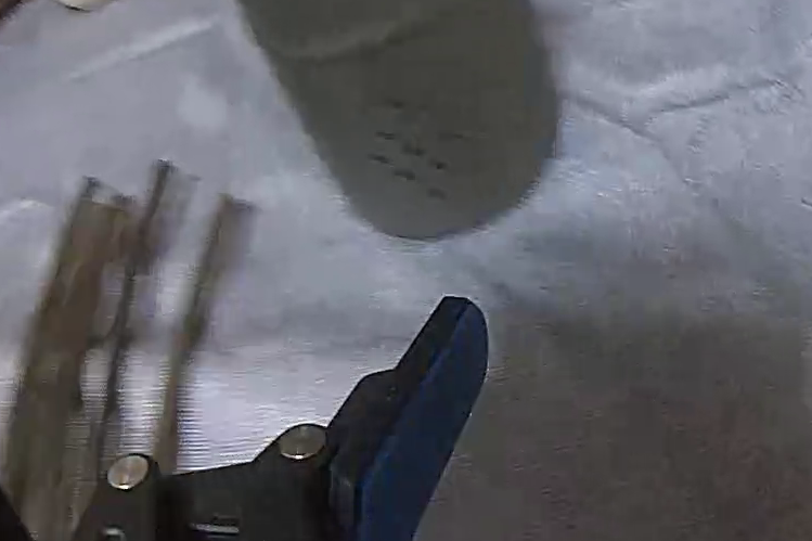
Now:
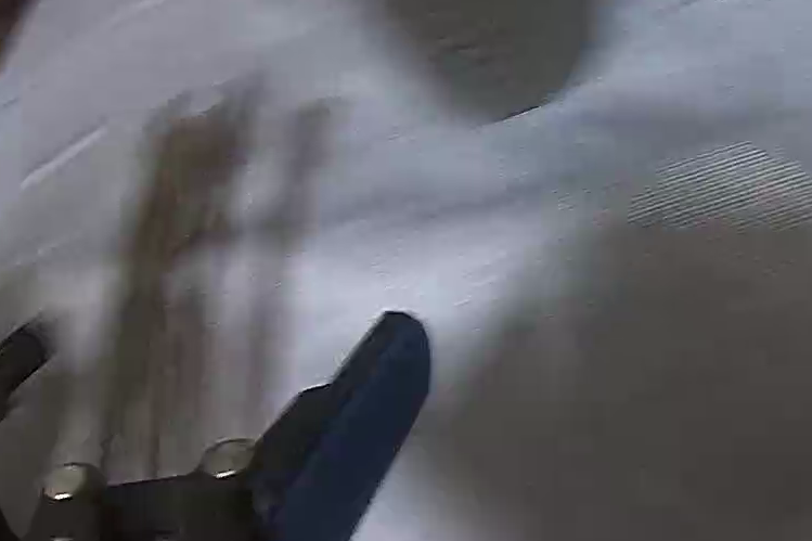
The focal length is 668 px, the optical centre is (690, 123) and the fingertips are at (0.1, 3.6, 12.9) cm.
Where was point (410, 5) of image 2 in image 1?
[348, 100]
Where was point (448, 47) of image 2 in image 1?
[383, 154]
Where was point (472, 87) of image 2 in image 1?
[409, 200]
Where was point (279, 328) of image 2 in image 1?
[180, 453]
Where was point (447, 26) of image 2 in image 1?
[386, 127]
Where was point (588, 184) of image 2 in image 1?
[538, 310]
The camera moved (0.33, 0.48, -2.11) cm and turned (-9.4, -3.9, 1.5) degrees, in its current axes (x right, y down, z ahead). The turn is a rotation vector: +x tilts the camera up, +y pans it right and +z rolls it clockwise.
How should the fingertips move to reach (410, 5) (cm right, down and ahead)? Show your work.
Match in image 1: (348, 100)
Lens distortion: too large to triangulate
Estimated depth ≈ 16.8 cm
Right of the camera ≈ -7.6 cm
Down from the camera ≈ -3.2 cm
From the fingertips = (right, down, depth) − fingertips = (-7.6, -3.2, 16.8) − (0.1, 3.6, 12.9) = (-7.7, -6.8, 3.9) cm
If I closed now, would that point be between the fingertips? no
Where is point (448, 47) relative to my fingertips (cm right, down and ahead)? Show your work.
Match in image 1: (383, 154)
Lens distortion: too large to triangulate
Estimated depth ≈ 18.1 cm
Right of the camera ≈ -6.9 cm
Down from the camera ≈ -2.2 cm
From the fingertips = (right, down, depth) − fingertips = (-6.9, -2.2, 18.1) − (0.1, 3.6, 12.9) = (-7.0, -5.8, 5.2) cm
If I closed now, would that point be between the fingertips? no
